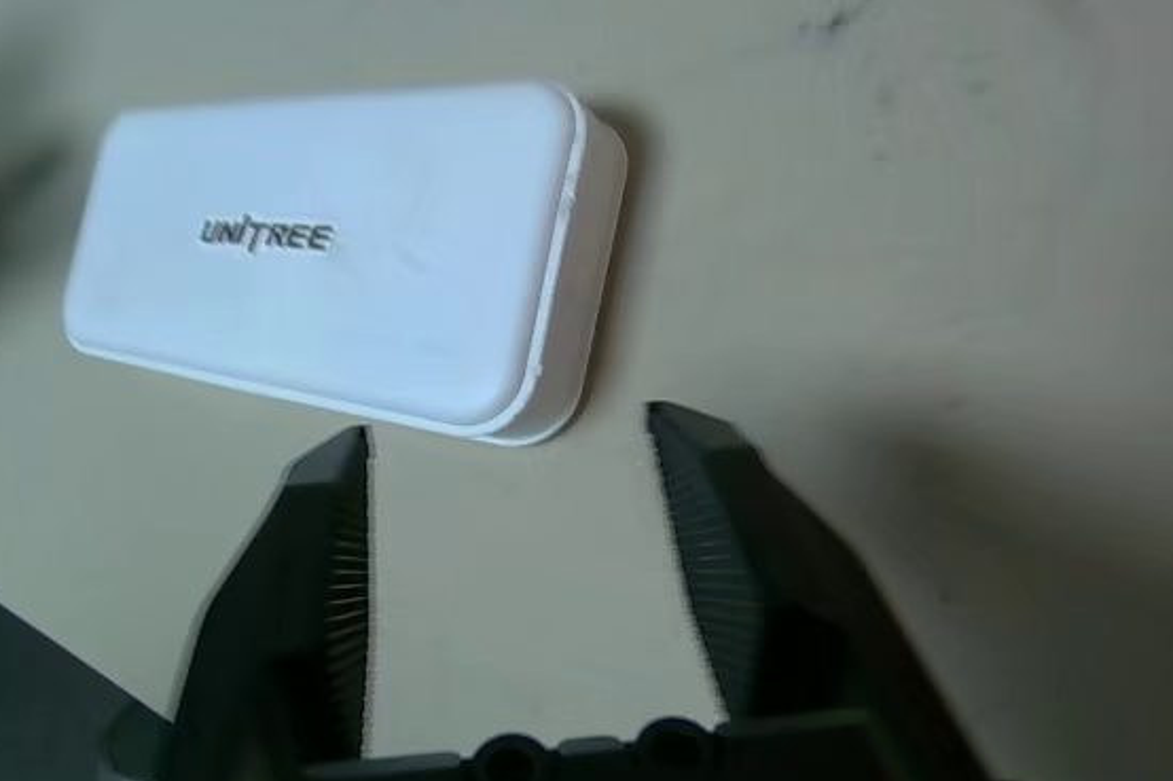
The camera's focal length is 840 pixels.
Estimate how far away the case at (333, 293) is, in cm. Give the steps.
True size: about 9.8 cm
Edge pixels: (311, 406), (374, 94)
Size in the image = sqrt((374 - 311)^2 + (406 - 94)^2) = 318 px
Distance from the camera = focal length * true size / size in the image = 840 * 9.8 / 318 = 25.9 cm
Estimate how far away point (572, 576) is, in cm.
22.0
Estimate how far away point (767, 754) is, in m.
0.07
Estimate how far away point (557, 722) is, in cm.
21.6
